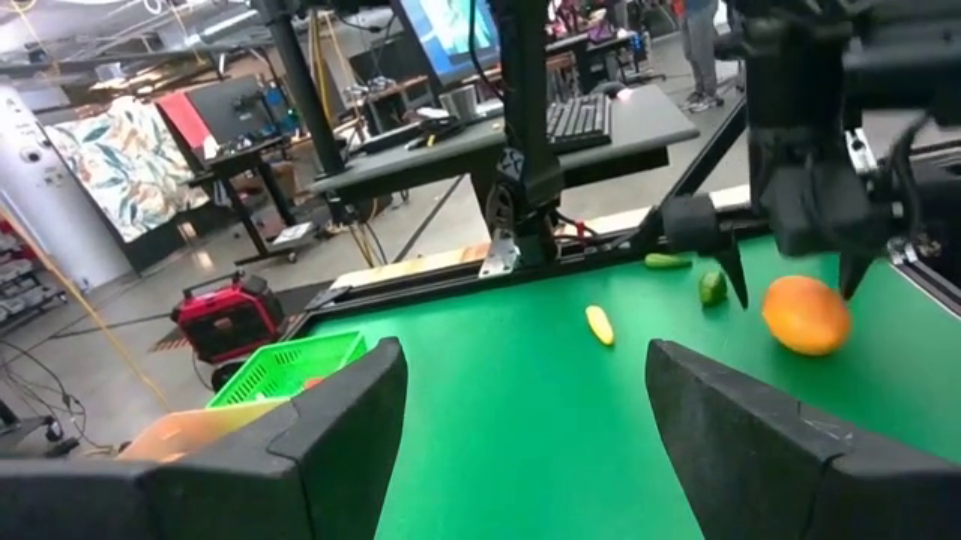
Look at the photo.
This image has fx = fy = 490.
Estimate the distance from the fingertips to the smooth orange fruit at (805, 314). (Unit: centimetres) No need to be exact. Approximately 36 centimetres.
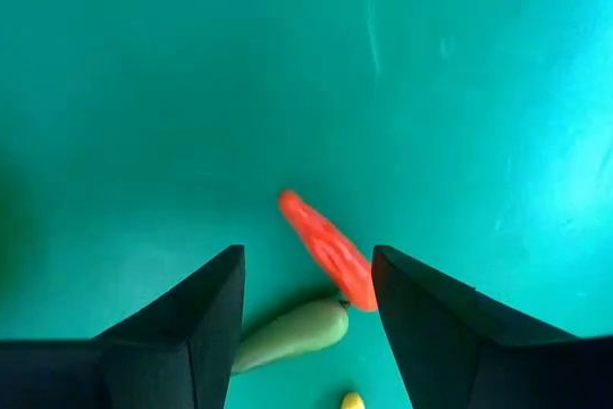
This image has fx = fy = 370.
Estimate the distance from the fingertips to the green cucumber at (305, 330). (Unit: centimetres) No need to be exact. Approximately 4 centimetres.
